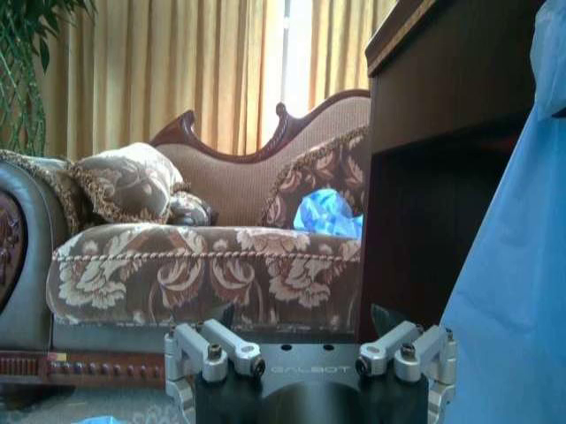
Query: Find the depth of point (201, 343).
Result: approx. 14.3 centimeters
Query: Find the depth of point (321, 158).
Result: approx. 155.0 centimeters
Query: Find the depth of point (541, 219).
Result: approx. 19.1 centimeters
Query: Find the depth of point (151, 185).
Result: approx. 110.5 centimeters
